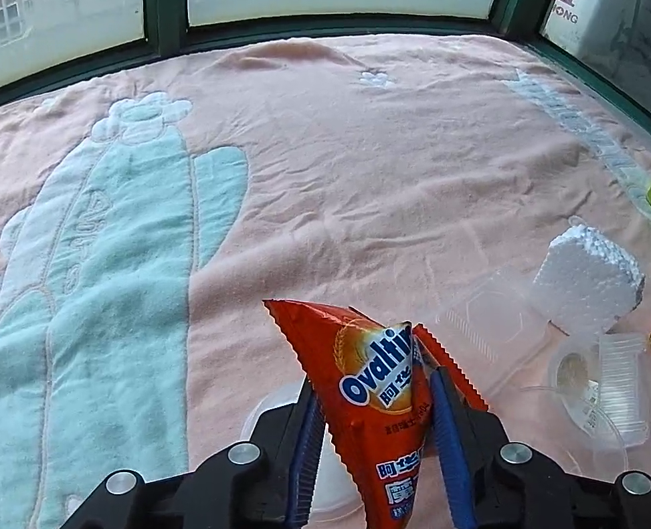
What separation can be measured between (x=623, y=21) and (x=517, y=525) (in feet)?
3.782

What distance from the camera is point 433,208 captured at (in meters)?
0.296

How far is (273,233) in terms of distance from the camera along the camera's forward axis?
0.268 meters

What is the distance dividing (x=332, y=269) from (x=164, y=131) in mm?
212

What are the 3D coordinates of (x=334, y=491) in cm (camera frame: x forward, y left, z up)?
(16.9, -0.2, -10.4)

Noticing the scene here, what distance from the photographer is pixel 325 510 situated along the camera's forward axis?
163 mm

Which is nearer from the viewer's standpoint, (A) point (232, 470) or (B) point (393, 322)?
(A) point (232, 470)

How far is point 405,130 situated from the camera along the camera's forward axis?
365mm

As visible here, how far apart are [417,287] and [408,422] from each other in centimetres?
15.2

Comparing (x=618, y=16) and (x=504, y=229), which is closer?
(x=504, y=229)

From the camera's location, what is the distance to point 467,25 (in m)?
0.630

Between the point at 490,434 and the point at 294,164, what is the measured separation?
268 millimetres

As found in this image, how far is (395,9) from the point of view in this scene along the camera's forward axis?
58.5 cm

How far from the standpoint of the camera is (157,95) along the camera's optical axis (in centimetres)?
37.9

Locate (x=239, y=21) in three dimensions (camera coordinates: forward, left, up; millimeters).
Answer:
(492, 127, 334)

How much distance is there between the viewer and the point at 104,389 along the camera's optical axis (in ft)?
0.621

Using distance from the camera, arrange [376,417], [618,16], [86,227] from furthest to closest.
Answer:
[618,16], [86,227], [376,417]

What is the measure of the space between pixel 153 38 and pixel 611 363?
0.570 metres

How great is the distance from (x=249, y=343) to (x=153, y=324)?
0.188 ft

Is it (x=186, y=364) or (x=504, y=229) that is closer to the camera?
(x=186, y=364)

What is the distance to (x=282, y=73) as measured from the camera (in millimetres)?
420

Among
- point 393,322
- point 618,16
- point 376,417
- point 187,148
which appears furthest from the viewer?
point 618,16

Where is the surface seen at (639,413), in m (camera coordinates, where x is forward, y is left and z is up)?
(0.146, -0.148, -0.072)
